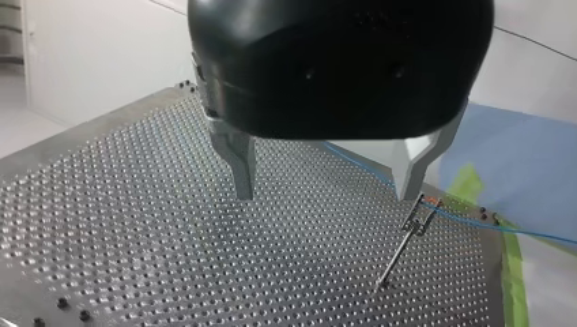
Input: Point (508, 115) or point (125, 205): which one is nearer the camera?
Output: The nearer to the camera, of point (508, 115) and point (125, 205), is point (125, 205).
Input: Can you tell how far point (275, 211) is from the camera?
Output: Relative to the camera, point (275, 211) sits at a depth of 70.8 centimetres.
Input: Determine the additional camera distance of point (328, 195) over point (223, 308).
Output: Point (328, 195) is farther from the camera than point (223, 308) by 28.8 centimetres.
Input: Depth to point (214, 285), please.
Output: From where the picture was taken, point (214, 285) is about 53.7 centimetres away.
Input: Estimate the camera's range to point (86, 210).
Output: Looking through the camera, point (86, 210) is about 57.9 centimetres away.
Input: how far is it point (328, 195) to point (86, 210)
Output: The 3D distance between point (328, 195) and point (86, 210) comes to 41.9 centimetres.
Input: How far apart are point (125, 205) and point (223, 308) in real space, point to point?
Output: The segment joining point (125, 205) and point (223, 308) has a length of 22.5 centimetres.
